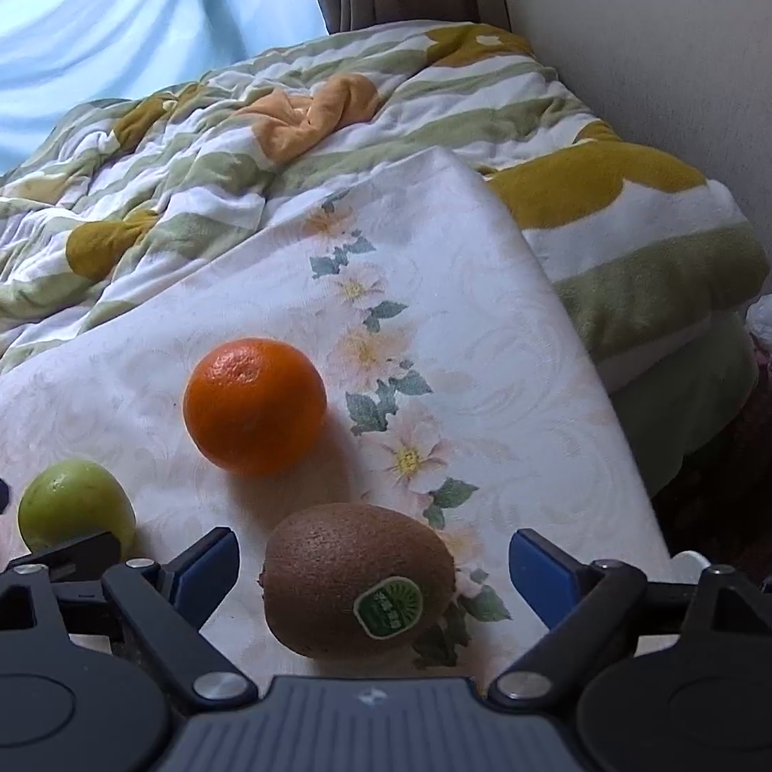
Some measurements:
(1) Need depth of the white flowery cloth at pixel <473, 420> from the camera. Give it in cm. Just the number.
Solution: 20.1
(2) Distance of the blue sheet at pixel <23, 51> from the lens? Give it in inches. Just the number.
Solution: 34.0
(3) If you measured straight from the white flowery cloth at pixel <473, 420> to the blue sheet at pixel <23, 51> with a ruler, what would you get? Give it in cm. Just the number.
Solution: 149.9
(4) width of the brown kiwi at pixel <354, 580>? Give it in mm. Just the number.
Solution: 61
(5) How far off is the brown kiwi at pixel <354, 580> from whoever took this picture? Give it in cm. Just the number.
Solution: 14.4
